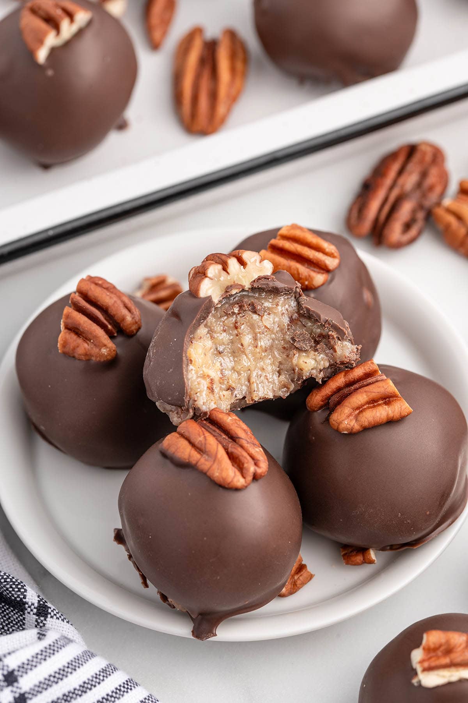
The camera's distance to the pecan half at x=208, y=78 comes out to 29 centimetres.
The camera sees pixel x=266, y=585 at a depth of 20 centimetres.
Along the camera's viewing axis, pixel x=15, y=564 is 23 centimetres out.
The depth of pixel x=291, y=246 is 22 centimetres.
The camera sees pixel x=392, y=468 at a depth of 21 centimetres.
